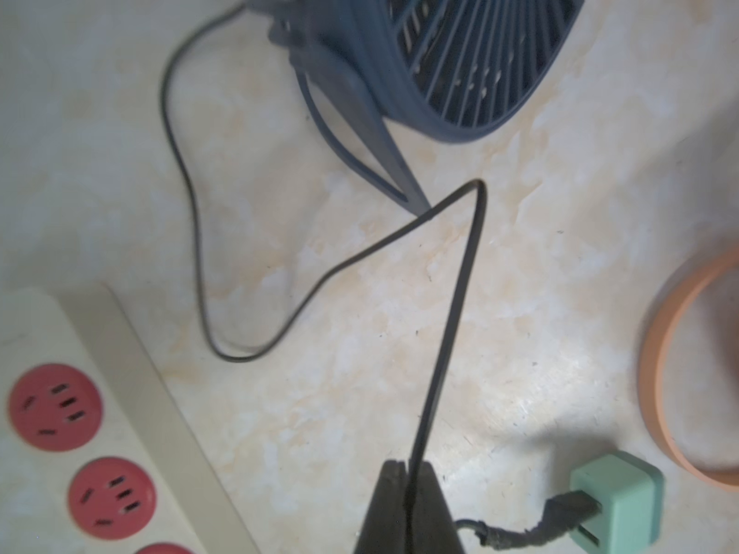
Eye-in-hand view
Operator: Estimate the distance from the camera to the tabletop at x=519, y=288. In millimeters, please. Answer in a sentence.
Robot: It's about 166 millimetres away.
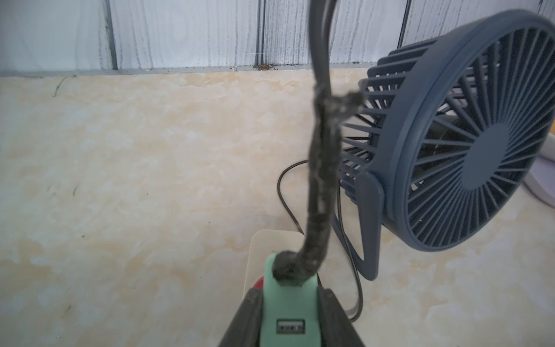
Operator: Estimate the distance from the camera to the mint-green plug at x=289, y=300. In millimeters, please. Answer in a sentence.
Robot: It's about 74 millimetres away.
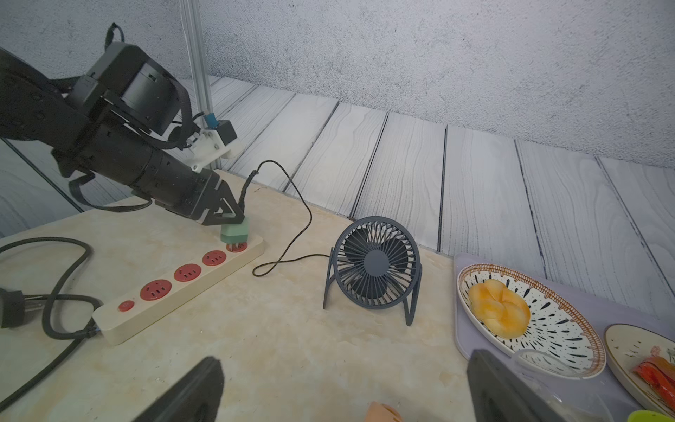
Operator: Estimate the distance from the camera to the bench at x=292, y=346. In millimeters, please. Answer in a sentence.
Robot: It's about 320 millimetres away.
